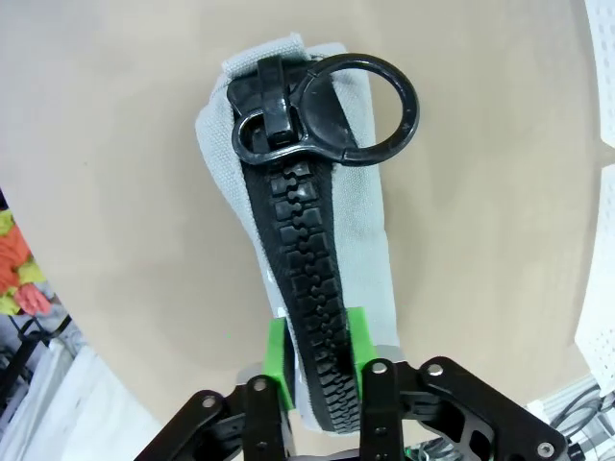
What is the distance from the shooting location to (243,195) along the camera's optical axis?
0.11 meters

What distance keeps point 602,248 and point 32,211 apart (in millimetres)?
440

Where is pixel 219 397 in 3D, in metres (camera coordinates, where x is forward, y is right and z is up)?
(0.101, -0.029, -0.052)

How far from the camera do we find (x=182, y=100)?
17.0cm

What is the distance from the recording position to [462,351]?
0.27 metres

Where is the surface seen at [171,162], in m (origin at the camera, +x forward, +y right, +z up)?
(0.186, -0.079, 0.042)

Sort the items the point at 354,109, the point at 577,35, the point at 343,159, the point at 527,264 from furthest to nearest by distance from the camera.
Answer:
the point at 527,264 > the point at 577,35 > the point at 354,109 > the point at 343,159

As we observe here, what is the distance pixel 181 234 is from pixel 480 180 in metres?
0.19

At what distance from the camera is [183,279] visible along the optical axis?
0.729ft

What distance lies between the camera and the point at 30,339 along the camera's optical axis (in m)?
1.22

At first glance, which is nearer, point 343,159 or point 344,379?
point 343,159

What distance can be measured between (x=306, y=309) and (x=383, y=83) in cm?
12.6

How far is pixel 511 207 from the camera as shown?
0.684 feet

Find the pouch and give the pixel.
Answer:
(370, 230)

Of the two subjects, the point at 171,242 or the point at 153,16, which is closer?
the point at 153,16

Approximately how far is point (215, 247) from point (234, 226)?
0.065ft

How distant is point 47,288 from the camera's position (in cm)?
108.4

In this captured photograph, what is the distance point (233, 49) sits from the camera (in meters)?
0.16
